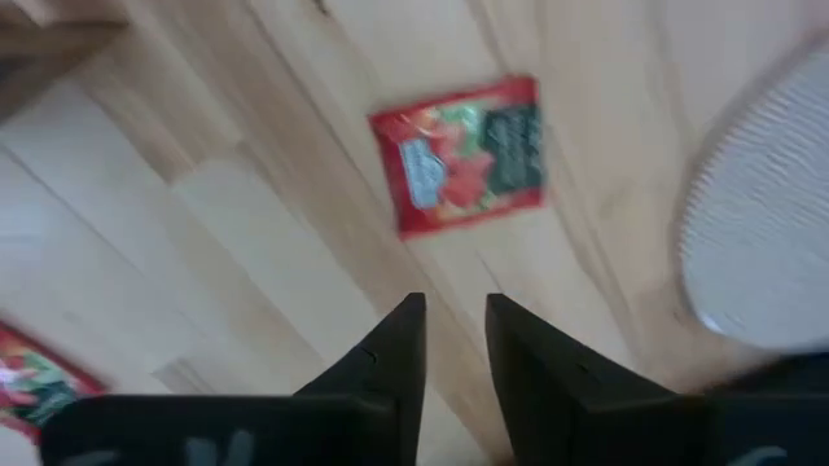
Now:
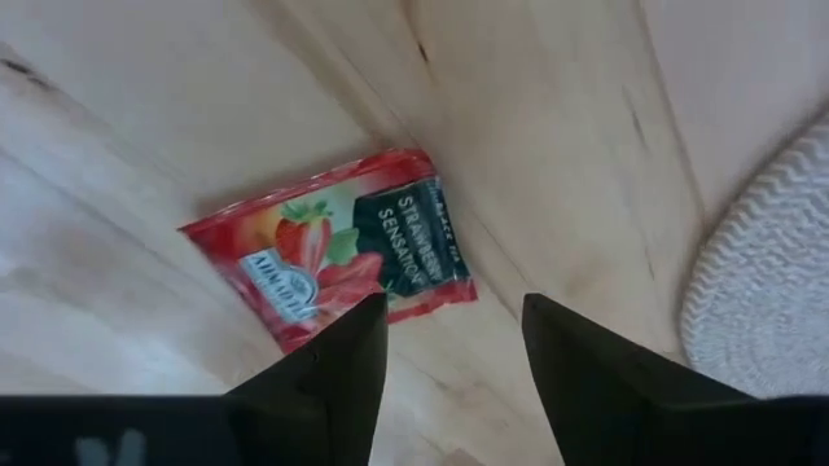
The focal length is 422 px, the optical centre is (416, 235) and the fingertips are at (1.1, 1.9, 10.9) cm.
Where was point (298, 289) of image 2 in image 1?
[432, 173]
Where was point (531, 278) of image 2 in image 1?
[580, 193]
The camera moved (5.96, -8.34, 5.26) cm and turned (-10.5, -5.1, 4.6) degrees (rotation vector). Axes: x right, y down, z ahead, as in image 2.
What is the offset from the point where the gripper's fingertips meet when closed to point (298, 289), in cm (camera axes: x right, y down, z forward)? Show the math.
Same point in image 1: (432, 173)
Lens distortion: small
Without the rotation = (432, 173) rotated by (10.5, 5.1, -4.6) degrees = (463, 87)
Disparity in y = 87 − 289 = -202 px
Pixels from centre = 87 − 235 = -148 px
Depth = (focal length × move down − pixels from centre × move ahead) ÷ disparity = (422 × (-8.34) − (-148) × 5.26) ÷ (-202) = (-3519.48 − (-778.48)) ÷ (-202) = -2741 ÷ (-202) = 13.6 cm
Right of the camera = (x − centre x) × depth ÷ focal length = (298 − 416) × 13.6 ÷ 422 = -3.8 cm
Down from the camera = (y − centre y) × depth ÷ focal length = (289 − 235) × 13.6 ÷ 422 = 1.7 cm
From the fingertips = (right, down, depth) − fingertips = (-3.8, 1.7, 13.6) − (1.1, 1.9, 10.9) = (-4.9, -0.2, 2.7) cm
Between the fingers? no
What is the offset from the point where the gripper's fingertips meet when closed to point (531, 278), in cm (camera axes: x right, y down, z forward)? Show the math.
Same point in image 1: (580, 193)
Lens distortion: small
Without the rotation = (580, 193) rotated by (10.5, 5.1, -4.6) degrees = (625, 93)
Disparity in y = 93 − 278 = -185 px
Pixels from centre = 93 − 235 = -142 px
Depth = (focal length × move down − pixels from centre × move ahead) ÷ disparity = (422 × (-8.34) − (-142) × 5.26) ÷ (-185) = (-3519.48 − (-746.92)) ÷ (-185) = -2772.56 ÷ (-185) = 15.0 cm
Right of the camera = (x − centre x) × depth ÷ focal length = (531 − 416) × 15.0 ÷ 422 = 4.1 cm
Down from the camera = (y − centre y) × depth ÷ focal length = (278 − 235) × 15.0 ÷ 422 = 1.5 cm
From the fingertips = (right, down, depth) − fingertips = (4.1, 1.5, 15.0) − (1.1, 1.9, 10.9) = (3.0, -0.4, 4.1) cm
Between the fingers? no
